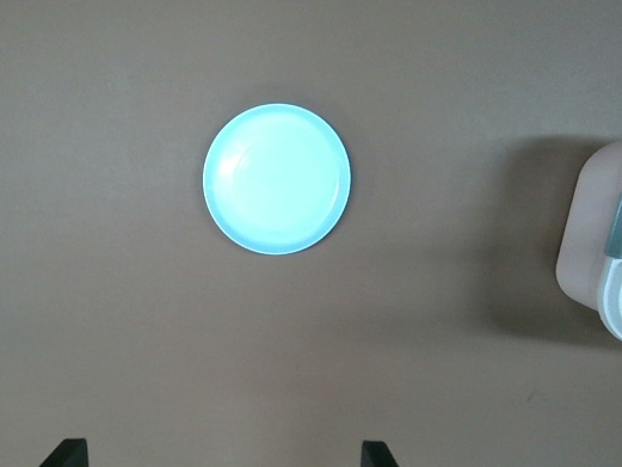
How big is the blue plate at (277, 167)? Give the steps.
Physical size ≈ 18.5 cm
Edge pixels: (276, 104), (276, 253)
Size in pixels = 253 − 104 = 149 px
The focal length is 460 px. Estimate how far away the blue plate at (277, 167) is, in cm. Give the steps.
Distance from the camera = focal length × physical size ÷ size in pixels = 460 × 18.5 ÷ 149 = 57.1 cm
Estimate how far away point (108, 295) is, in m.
0.65
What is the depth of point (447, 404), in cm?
64.1
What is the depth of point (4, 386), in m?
0.70
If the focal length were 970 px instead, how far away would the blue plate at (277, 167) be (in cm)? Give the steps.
Distance from the camera = focal length × physical size ÷ size in pixels = 970 × 18.5 ÷ 149 = 120.4 cm
